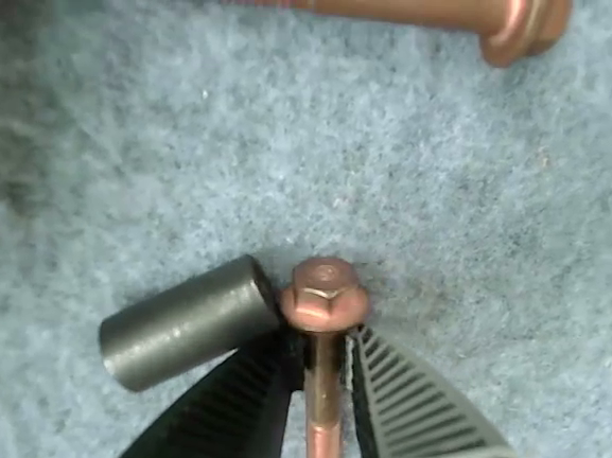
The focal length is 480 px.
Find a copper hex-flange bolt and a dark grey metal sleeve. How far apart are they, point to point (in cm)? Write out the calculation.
Copper hex-flange bolt: pixel (320, 371), depth ≈ 11.6 cm
Dark grey metal sleeve: pixel (185, 323), depth ≈ 9.6 cm
Offset in the image plane ≈ 3.0 cm
Depth offset = 11.6 - 9.6 = 2.0 cm
Distance = √(offset in the image plane² + depth offset²) = √(3.0² + 2.0²) = 3.6 cm
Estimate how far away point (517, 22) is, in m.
0.08
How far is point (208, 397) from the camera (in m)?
0.10
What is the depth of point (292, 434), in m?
0.14
